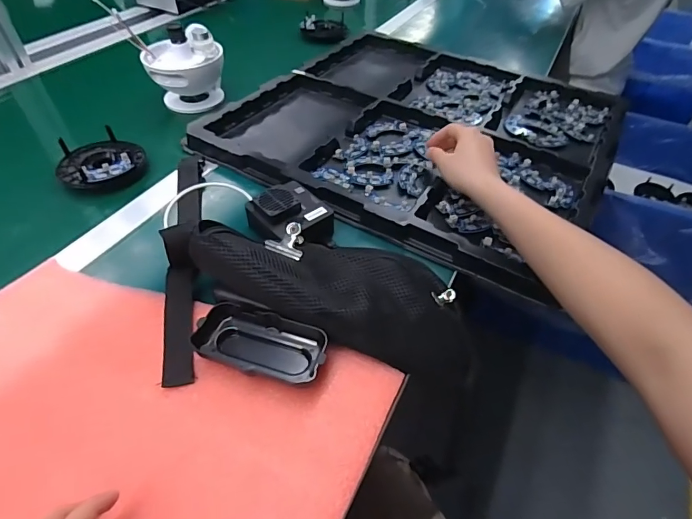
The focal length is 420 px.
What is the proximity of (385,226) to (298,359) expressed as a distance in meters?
0.20

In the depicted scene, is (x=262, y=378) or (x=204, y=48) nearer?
(x=262, y=378)

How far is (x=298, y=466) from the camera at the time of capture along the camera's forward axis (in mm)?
314

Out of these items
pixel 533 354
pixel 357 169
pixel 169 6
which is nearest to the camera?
pixel 357 169

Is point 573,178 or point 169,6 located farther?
point 169,6

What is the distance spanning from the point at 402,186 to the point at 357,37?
0.47 meters

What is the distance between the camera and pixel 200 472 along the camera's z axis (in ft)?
1.03

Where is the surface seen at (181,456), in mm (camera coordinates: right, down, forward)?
(-123, 148, 321)

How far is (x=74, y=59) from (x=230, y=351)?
2.421 feet

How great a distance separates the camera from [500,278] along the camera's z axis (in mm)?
436

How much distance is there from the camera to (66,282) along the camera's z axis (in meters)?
0.43

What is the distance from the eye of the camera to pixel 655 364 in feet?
0.90

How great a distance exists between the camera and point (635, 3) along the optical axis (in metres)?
1.03

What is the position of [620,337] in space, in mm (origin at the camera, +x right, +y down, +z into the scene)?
(204, 58, 302)

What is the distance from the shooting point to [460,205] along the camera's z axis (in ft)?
1.72

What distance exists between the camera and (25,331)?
0.39 metres

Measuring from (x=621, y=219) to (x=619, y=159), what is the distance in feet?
1.47

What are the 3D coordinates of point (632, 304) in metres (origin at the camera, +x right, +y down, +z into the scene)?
(0.216, 0.034, 0.306)

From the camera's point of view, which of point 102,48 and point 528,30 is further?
point 528,30

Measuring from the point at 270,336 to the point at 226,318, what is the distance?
0.04m

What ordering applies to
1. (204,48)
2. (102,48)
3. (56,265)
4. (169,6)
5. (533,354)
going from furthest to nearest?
(533,354) → (169,6) → (102,48) → (204,48) → (56,265)

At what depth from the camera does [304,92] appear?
2.381 feet

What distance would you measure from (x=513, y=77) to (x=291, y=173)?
0.50 metres
